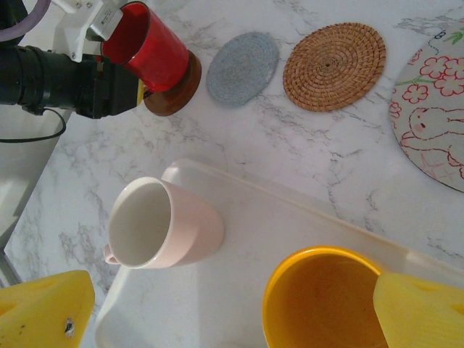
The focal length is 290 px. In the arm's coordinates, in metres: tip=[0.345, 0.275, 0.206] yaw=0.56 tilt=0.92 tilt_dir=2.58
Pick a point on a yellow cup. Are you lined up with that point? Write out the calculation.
Yellow cup: at (317, 304)
Where the gripper would land if lowered vertically: (341, 287)
Error right in the image ≈ -0.020 m
Error up in the image ≈ -0.013 m
Image right, in the arm's axes = (cos(yaw), sin(yaw)) = (cos(0.56), sin(0.56)) = (0.847, 0.531)
Image up, in the arm's axes = (-sin(yaw), cos(yaw)) = (-0.531, 0.847)
Move = error right · image right + error up · image up = -0.020 · (0.847, 0.531) + (-0.013) · (-0.531, 0.847) = (-0.010, -0.022) m
New position = tip + move = (0.345, 0.275) + (-0.010, -0.022) = (0.335, 0.253) m
Length of the move = √((-0.010)² + (-0.022)²) = 0.024 m
Lined up (within 0.02 m)? 0.024 ≥ 0.02, so no
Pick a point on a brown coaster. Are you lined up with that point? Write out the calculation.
Brown coaster: at (336, 64)
Where the gripper would land if lowered vertically: (341, 287)
Error right in the image ≈ 0.023 m
Error up in the image ≈ 0.223 m
Image right, in the arm's axes = (cos(yaw), sin(yaw)) = (cos(0.56), sin(0.56)) = (0.847, 0.531)
Image up, in the arm's axes = (-sin(yaw), cos(yaw)) = (-0.531, 0.847)
Move = error right · image right + error up · image up = 0.023 · (0.847, 0.531) + 0.223 · (-0.531, 0.847) = (-0.099, 0.201) m
New position = tip + move = (0.345, 0.275) + (-0.099, 0.201) = (0.246, 0.476) m
Length of the move = √((-0.099)² + 0.201²) = 0.224 m
Lined up (within 0.02 m)? 0.224 ≥ 0.02, so no
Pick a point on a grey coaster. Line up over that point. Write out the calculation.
Grey coaster: at (242, 68)
Where the gripper would land if lowered vertically: (341, 287)
Error right in the image ≈ -0.089 m
Error up in the image ≈ 0.266 m
Image right, in the arm's axes = (cos(yaw), sin(yaw)) = (cos(0.56), sin(0.56)) = (0.847, 0.531)
Image up, in the arm's axes = (-sin(yaw), cos(yaw)) = (-0.531, 0.847)
Move = error right · image right + error up · image up = -0.089 · (0.847, 0.531) + 0.266 · (-0.531, 0.847) = (-0.217, 0.178) m
New position = tip + move = (0.345, 0.275) + (-0.217, 0.178) = (0.128, 0.453) m
Length of the move = √((-0.217)² + 0.178²) = 0.281 m
Lined up before moving (within 0.02 m)? 0.281 ≥ 0.02, so no
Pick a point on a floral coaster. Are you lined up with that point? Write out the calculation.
Floral coaster: at (428, 98)
Where the gripper would land if lowered vertically: (341, 287)
Error right in the image ≈ 0.094 m
Error up in the image ≈ 0.157 m
Image right, in the arm's axes = (cos(yaw), sin(yaw)) = (cos(0.56), sin(0.56)) = (0.847, 0.531)
Image up, in the arm's axes = (-sin(yaw), cos(yaw)) = (-0.531, 0.847)
Move = error right · image right + error up · image up = 0.094 · (0.847, 0.531) + 0.157 · (-0.531, 0.847) = (-0.004, 0.183) m
New position = tip + move = (0.345, 0.275) + (-0.004, 0.183) = (0.341, 0.458) m
Length of the move = √((-0.004)² + 0.183²) = 0.183 m
Lined up (within 0.02 m)? 0.183 ≥ 0.02, so no
